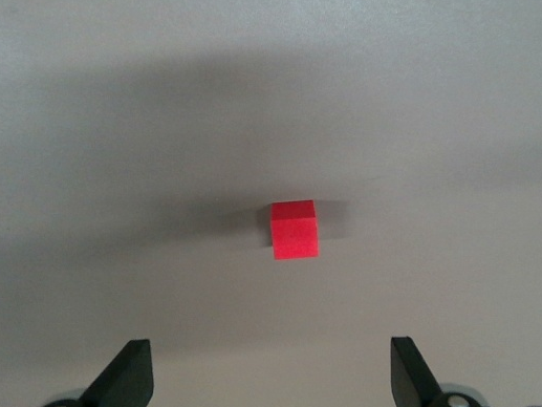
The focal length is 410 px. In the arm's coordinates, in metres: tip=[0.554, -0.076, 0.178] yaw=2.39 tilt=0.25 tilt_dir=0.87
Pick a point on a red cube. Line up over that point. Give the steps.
Red cube: at (293, 217)
Where the gripper would land: (280, 189)
Gap right in the image ≈ 0.010 m
Gap up in the image ≈ -0.012 m
Image right, in the arm's axes = (cos(yaw), sin(yaw)) = (cos(2.39), sin(2.39)) = (-0.731, 0.683)
Image up, in the arm's axes = (-sin(yaw), cos(yaw)) = (-0.683, -0.731)
Move = gap right × image right + gap up × image up = 0.010 × (-0.731, 0.683) + (-0.012) × (-0.683, -0.731) = (0.001, 0.016) m
New position = tip + move = (0.554, -0.076) + (0.001, 0.016) = (0.555, -0.060) m
Distance to move = √(0.001² + 0.016²) = 0.016 m
Lined up to begin with (within 0.02 m)? 0.016 < 0.02, so yes
